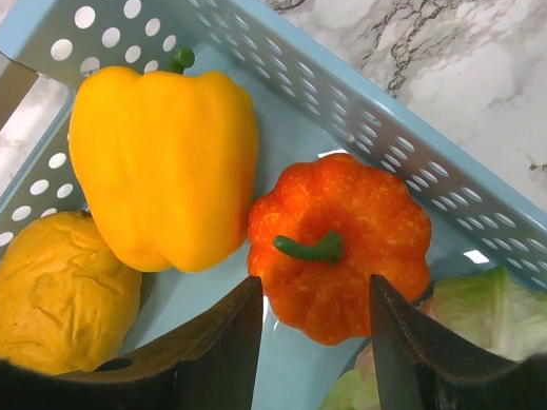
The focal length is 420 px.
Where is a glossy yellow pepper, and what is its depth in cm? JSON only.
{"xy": [163, 142], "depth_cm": 15.1}
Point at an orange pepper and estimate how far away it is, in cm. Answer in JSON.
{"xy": [339, 221], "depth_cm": 16.3}
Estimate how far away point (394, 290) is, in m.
0.126
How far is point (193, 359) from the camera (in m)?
0.077
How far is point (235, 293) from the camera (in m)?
0.125
